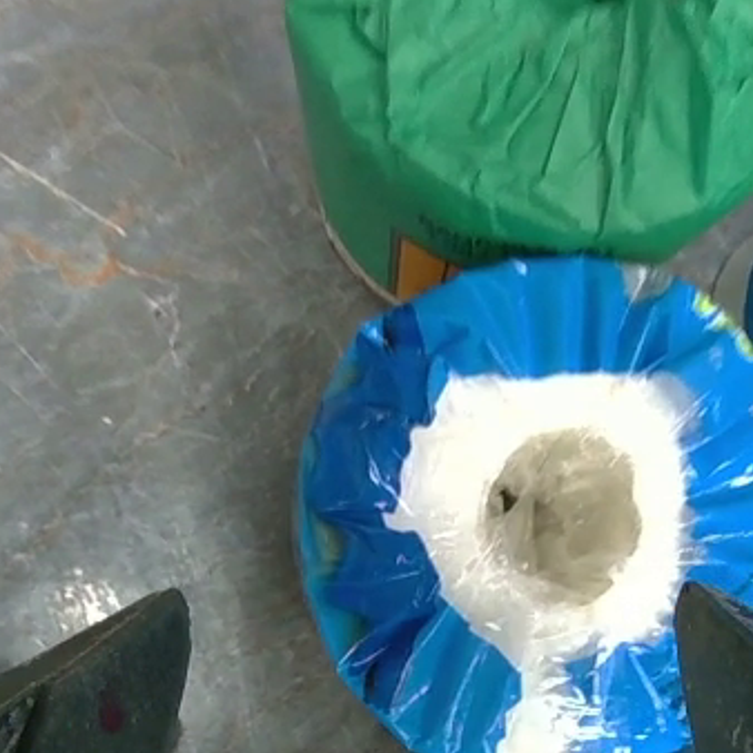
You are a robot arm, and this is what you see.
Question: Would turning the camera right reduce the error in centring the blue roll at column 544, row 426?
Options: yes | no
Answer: yes

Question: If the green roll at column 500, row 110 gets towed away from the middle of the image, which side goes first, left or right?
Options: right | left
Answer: right

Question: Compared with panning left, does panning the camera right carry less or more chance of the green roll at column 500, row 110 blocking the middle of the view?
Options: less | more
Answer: more

